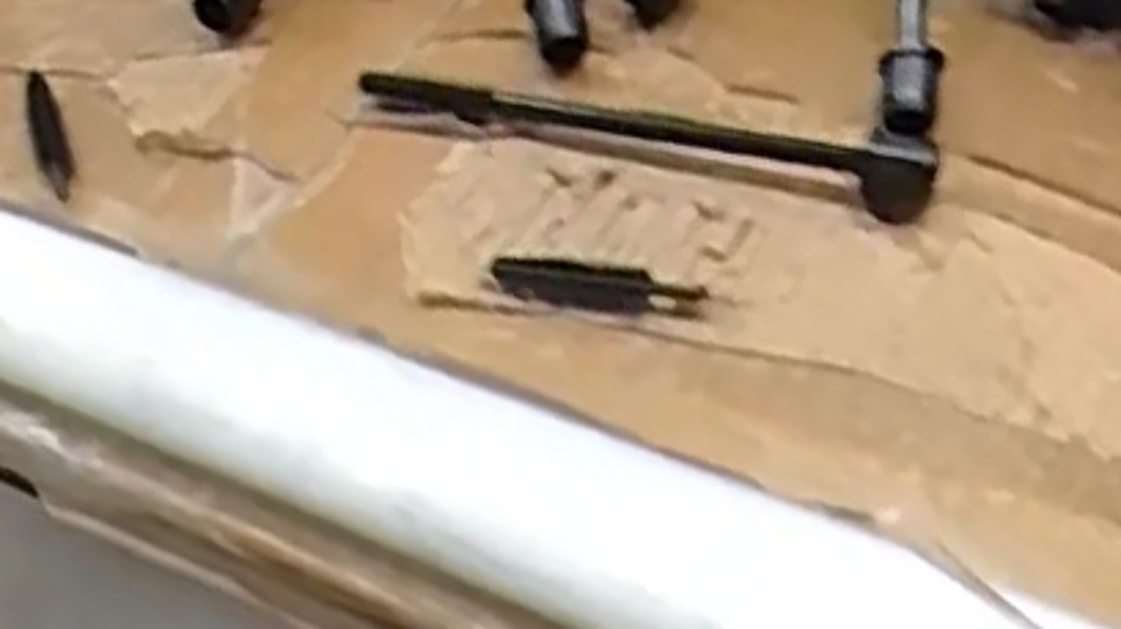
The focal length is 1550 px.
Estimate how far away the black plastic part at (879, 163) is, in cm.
25.3
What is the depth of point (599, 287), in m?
0.23
